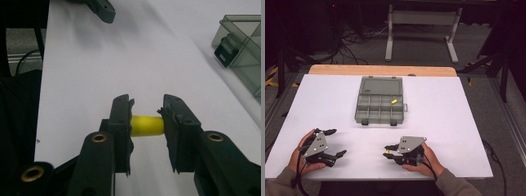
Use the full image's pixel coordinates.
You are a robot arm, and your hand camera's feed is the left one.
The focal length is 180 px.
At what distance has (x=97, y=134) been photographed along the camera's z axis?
0.071 metres

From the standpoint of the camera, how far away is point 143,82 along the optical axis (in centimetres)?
18.9

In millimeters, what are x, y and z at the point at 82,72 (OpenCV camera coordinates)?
(-51, -28, 190)

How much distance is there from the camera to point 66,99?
0.165m

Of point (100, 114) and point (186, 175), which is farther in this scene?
point (100, 114)

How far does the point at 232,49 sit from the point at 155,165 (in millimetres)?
156

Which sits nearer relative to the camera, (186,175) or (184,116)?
(184,116)

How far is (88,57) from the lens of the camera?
0.206m

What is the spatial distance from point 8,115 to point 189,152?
9.83 inches

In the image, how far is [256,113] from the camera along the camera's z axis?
0.176 meters

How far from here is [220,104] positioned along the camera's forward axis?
0.586ft

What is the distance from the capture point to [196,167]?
0.073m

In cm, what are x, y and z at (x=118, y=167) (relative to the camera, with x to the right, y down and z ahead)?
(-0.5, 2.9, 7.5)

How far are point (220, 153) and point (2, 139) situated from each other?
9.58 inches

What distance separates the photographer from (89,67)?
0.196 meters

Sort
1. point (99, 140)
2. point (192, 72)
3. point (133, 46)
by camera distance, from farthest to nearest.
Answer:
point (133, 46), point (192, 72), point (99, 140)

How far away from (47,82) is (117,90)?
0.228 ft
